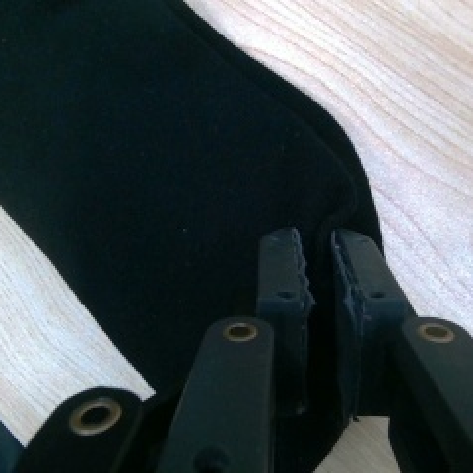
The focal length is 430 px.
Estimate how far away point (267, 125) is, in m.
0.121
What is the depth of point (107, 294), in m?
0.121
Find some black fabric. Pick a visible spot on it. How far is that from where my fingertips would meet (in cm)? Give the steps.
Where the fingertips would meet: at (310, 261), depth ≈ 11.2 cm
Black fabric: at (150, 152), depth ≈ 12.6 cm
Ahead = object depth − fingertip depth = 12.6 − 11.2 = 1.4 cm
Right of the fingertips ≈ -4.6 cm
Down from the fingertips ≈ -3.1 cm
Total distance = √(ahead² + right² + down²) = √(1.4² + (-4.6)² + (-3.1)²) = 5.7 cm
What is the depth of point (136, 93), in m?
0.130
